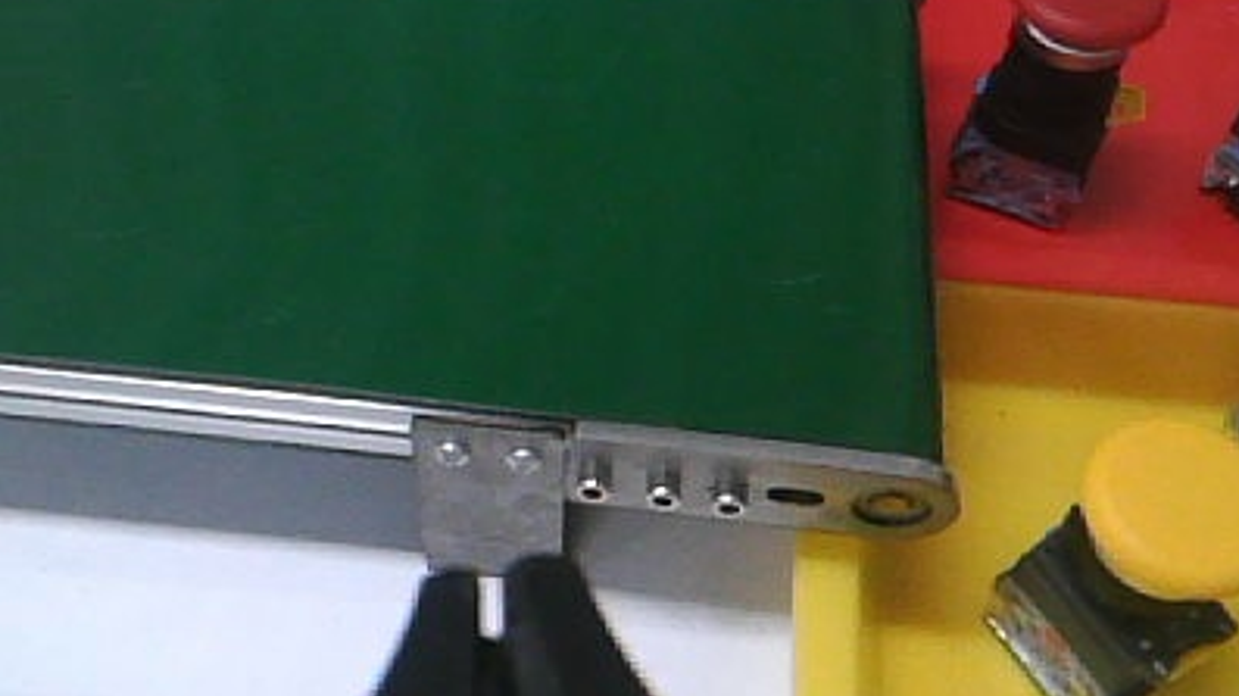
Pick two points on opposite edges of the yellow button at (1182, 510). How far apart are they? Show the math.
True size: about 3.5 cm
Opposite edges: (1182, 422), (1182, 597)
Size in pixels = 597 - 422 = 175 px
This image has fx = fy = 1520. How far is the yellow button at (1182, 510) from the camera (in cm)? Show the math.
Distance from the camera = focal length * true size / size in pixels = 1520 * 3.5 / 175 = 30.4 cm
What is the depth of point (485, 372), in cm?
32.6
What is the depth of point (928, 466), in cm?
31.0
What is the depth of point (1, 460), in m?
0.394
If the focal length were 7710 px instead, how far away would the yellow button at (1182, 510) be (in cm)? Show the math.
Distance from the camera = focal length * true size / size in pixels = 7710 * 3.5 / 175 = 154.2 cm
